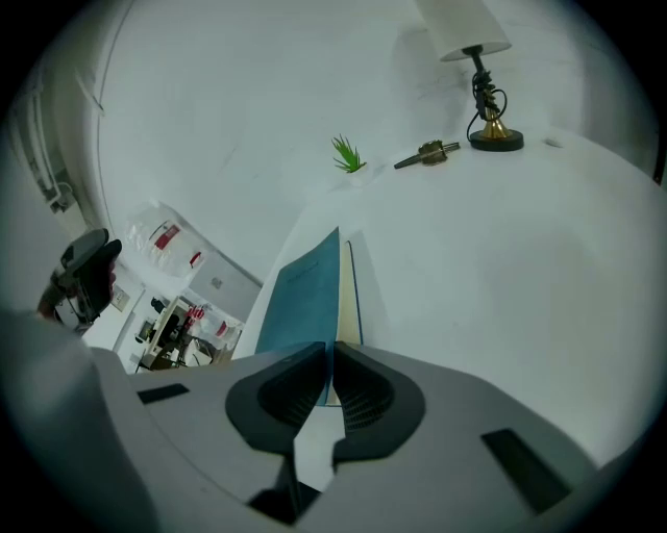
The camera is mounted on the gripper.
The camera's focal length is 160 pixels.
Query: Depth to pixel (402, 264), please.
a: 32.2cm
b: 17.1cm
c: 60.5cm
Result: b
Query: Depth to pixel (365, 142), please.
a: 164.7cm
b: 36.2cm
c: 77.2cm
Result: b
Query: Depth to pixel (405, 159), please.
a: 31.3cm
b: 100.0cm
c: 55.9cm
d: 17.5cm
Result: a
